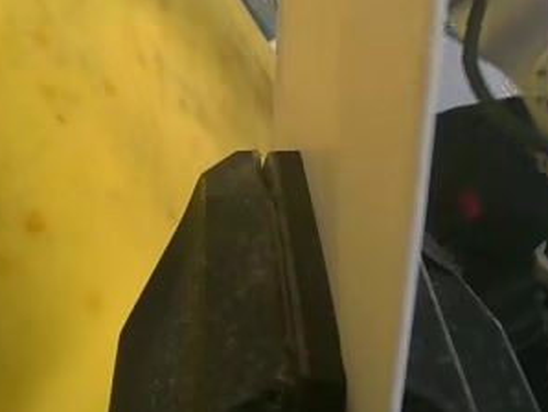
**Question:** How far does the camera sit from the surface at x=34, y=278?
**Answer:** 15.7 centimeters.

**Question:** Identify whichever of the surface at x=98, y=313 and the surface at x=262, y=320 lies farther from the camera.
**Answer:** The surface at x=98, y=313.

**Question:** What depth would a depth sensor at the camera report for the surface at x=10, y=170?
**Answer:** 16.5 centimeters.

**Question:** Please report how much more distance separates the camera from the surface at x=11, y=59 than from the surface at x=251, y=221.
**Answer:** 11.0 centimeters.

**Question:** Between the surface at x=10, y=170 and the surface at x=11, y=59, what's the distance?
**Answer:** 3.6 centimeters.

**Question:** Calculate the distance from the surface at x=251, y=221 to the surface at x=34, y=278.
**Answer:** 9.9 centimeters.

